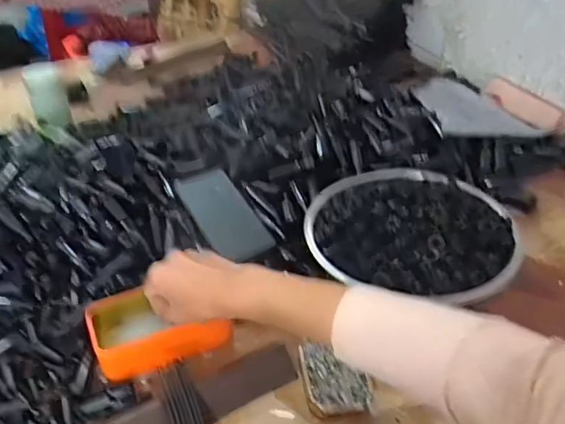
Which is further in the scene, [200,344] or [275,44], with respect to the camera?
[275,44]

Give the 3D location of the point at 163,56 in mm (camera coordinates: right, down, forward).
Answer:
(-270, -349, 1189)

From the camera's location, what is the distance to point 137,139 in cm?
83.8

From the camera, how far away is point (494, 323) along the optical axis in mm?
378

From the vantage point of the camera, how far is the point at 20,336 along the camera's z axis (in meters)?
0.551

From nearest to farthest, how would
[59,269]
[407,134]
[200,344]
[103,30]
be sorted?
1. [200,344]
2. [59,269]
3. [407,134]
4. [103,30]

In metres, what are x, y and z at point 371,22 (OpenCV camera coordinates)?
(0.164, -0.358, 1.042)

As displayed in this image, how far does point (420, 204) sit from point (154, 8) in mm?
1700

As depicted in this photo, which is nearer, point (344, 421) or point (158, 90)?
point (344, 421)

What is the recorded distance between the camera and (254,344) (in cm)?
57.8

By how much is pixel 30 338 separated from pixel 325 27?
83.8 centimetres

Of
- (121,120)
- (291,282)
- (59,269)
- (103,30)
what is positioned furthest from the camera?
(103,30)

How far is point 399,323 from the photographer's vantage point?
1.326 feet

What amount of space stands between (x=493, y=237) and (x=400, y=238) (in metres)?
0.095

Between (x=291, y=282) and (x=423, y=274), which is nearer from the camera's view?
(x=291, y=282)

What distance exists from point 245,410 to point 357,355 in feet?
0.538

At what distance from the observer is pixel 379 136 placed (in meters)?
0.777

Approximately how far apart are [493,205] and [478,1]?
456mm

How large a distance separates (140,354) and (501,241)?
0.394 meters

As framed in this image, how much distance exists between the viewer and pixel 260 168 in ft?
2.405

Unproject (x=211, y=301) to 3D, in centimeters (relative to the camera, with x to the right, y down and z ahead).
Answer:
(-6.4, 7.9, 47.2)

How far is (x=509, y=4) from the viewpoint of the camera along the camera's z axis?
2.852 ft

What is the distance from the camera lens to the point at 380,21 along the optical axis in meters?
1.029
